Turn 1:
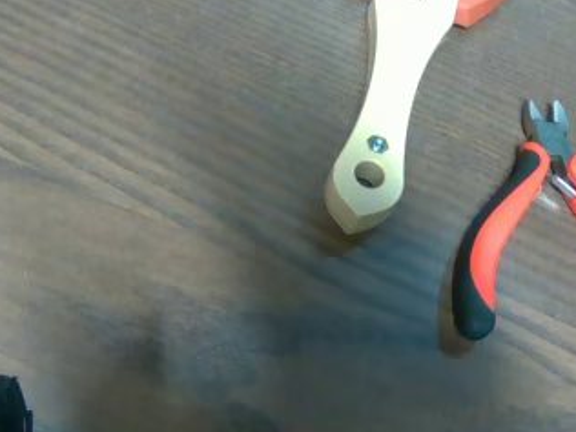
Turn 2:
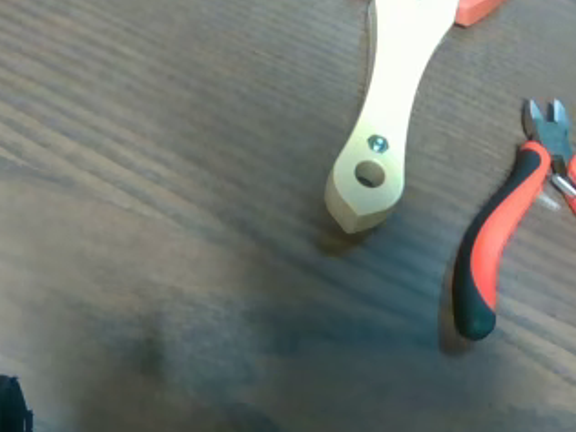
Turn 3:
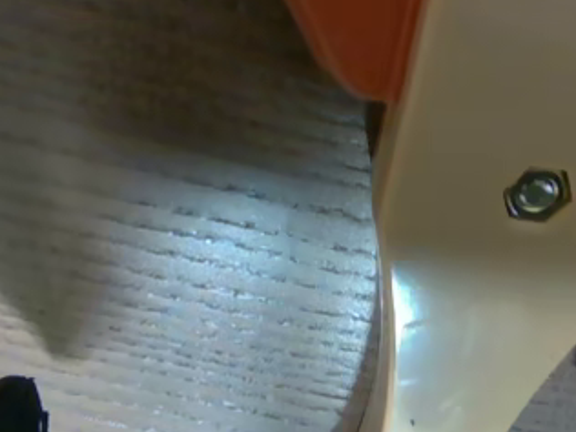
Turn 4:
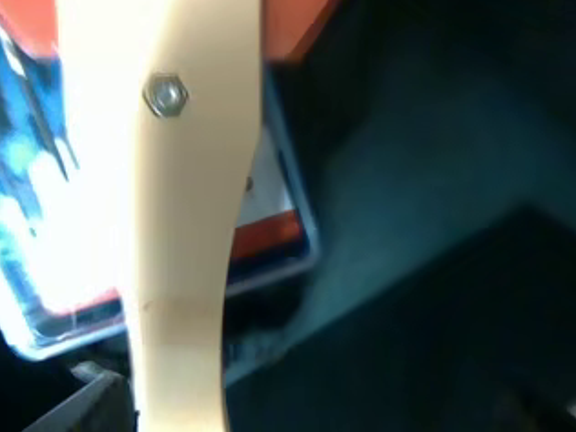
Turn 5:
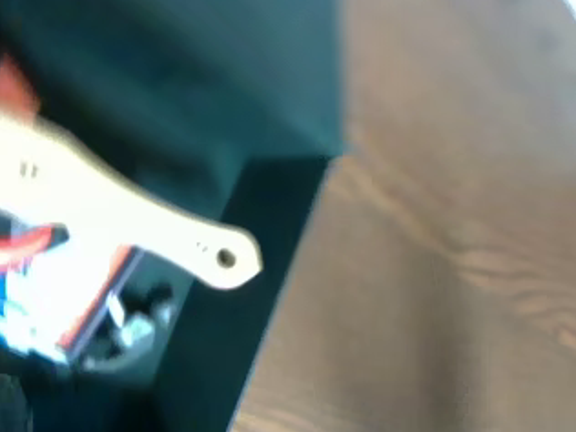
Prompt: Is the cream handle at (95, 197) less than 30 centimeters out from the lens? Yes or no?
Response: yes

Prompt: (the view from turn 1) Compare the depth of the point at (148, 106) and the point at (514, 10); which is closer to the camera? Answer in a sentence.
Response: The point at (148, 106) is closest.

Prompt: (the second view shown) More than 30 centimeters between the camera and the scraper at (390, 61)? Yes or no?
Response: no

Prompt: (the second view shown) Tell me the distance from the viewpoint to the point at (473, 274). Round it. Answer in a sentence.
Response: It's about 19 centimeters away.

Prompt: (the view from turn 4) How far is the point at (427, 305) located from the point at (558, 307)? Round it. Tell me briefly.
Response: Around 4 centimeters.

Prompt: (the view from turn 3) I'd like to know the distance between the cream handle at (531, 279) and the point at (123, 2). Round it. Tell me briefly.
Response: Just about 6 centimeters.

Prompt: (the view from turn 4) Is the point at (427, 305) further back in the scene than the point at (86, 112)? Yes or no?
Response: yes

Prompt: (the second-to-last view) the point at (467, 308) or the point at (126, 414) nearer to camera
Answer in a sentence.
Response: It's the point at (126, 414).

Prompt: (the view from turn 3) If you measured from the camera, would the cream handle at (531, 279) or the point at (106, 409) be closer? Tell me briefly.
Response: The cream handle at (531, 279), I think.

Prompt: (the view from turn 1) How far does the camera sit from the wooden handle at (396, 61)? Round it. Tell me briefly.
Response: 22 centimeters, roughly.

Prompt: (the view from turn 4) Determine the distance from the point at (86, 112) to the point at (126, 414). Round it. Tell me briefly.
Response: Estimated: 5 centimeters.

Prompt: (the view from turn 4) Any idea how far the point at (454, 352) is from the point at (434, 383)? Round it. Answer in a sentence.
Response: I'd say 1 centimeter.

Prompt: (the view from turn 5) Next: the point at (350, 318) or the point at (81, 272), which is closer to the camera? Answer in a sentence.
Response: That would be the point at (81, 272).

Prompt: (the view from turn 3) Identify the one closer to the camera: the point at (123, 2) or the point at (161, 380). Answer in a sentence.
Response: It's the point at (123, 2).

